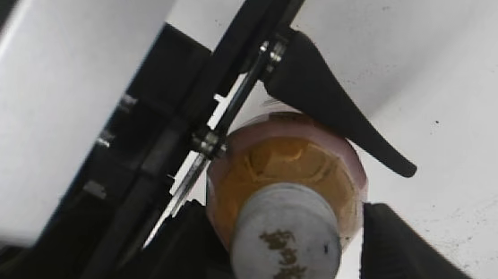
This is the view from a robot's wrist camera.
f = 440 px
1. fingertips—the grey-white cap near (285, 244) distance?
0.4 inches
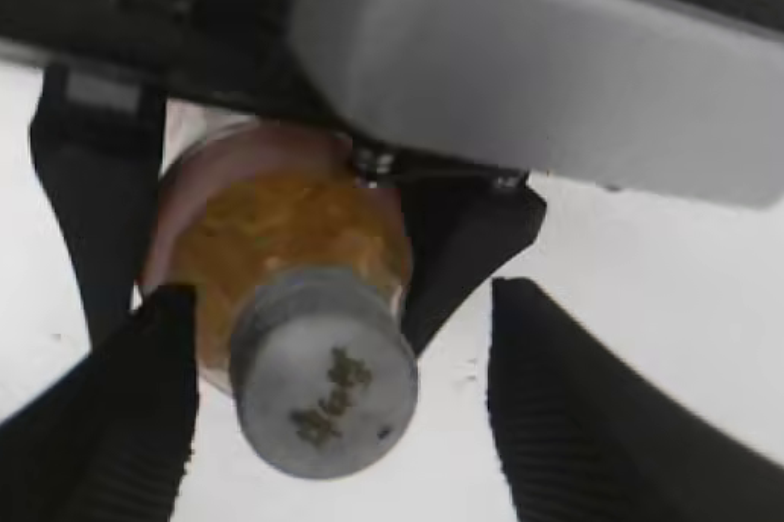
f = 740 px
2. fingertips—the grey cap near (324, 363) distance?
0.5 inches
